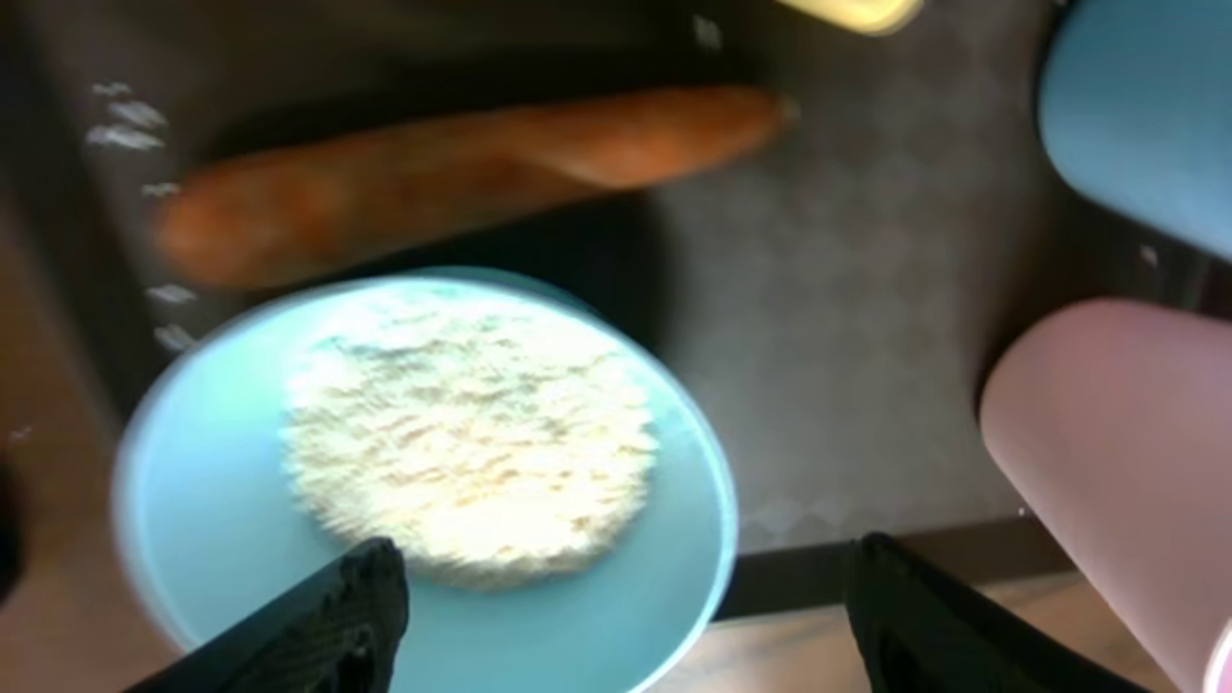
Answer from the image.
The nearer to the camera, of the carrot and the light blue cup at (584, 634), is the carrot.
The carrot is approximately 21mm in width.
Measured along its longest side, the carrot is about 127mm.
